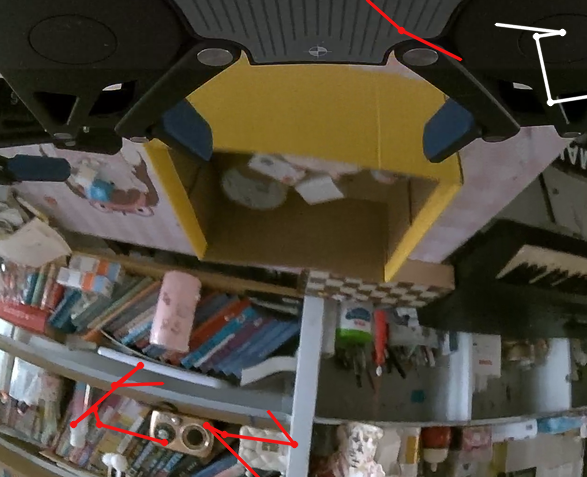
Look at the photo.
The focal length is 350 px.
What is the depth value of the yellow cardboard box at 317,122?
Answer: 24.5 centimetres from the camera.
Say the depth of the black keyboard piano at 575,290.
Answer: Close to 59.1 centimetres.
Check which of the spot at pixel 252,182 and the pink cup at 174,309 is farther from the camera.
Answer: The pink cup at 174,309, it's more distant.
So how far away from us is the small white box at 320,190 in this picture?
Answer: Somewhere near 41.4 centimetres.
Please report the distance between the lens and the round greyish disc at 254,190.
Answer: Somewhere near 43.6 centimetres.
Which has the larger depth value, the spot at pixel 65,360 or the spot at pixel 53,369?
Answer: The farther one is the spot at pixel 65,360.
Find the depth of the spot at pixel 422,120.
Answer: Looks like 25.3 centimetres.
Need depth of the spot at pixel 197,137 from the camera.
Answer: Around 12.3 centimetres.
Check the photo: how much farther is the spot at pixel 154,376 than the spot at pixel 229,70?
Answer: Roughly 51.8 centimetres.
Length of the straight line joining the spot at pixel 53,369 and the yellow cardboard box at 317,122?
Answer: 76.2 centimetres or so.
